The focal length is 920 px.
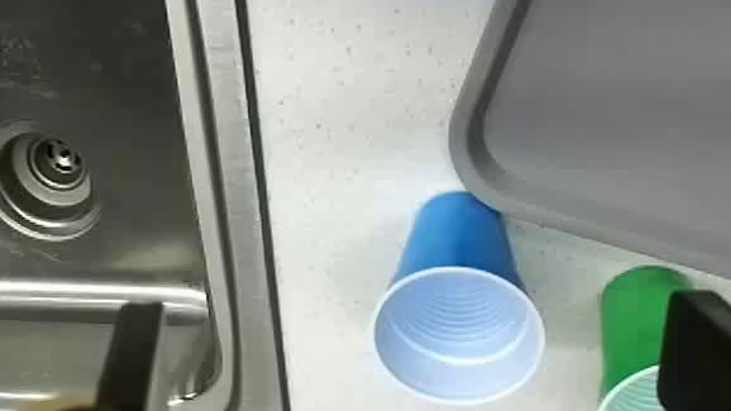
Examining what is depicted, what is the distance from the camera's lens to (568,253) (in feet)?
2.010

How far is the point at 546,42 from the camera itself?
540 millimetres

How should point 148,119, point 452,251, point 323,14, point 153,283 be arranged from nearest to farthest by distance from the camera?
point 452,251 → point 323,14 → point 148,119 → point 153,283

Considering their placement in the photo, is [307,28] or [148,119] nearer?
[307,28]

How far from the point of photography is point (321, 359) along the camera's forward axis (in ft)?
2.213

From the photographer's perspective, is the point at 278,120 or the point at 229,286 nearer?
the point at 278,120

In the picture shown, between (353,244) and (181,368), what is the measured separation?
7.78 inches

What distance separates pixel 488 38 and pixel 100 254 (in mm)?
432

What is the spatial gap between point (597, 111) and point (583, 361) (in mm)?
188

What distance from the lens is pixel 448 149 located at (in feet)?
1.911

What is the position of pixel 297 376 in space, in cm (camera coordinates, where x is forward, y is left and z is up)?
(68.5, 5.1, -12.8)

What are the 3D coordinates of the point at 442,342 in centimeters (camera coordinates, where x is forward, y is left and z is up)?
(55.8, -4.4, -8.1)

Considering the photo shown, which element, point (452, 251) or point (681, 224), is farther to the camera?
point (681, 224)

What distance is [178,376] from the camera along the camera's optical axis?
2.363 feet

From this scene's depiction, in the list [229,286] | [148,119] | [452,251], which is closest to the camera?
[452,251]

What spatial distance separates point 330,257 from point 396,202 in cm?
6.2

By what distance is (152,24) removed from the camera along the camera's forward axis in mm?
689

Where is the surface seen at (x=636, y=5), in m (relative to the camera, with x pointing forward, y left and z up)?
(0.527, -0.144, 0.108)

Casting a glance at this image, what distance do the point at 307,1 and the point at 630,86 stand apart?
0.621 ft

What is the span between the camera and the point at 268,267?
2.088 feet

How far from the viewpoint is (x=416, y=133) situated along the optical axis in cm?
57.7

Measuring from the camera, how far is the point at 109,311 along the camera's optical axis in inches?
31.16
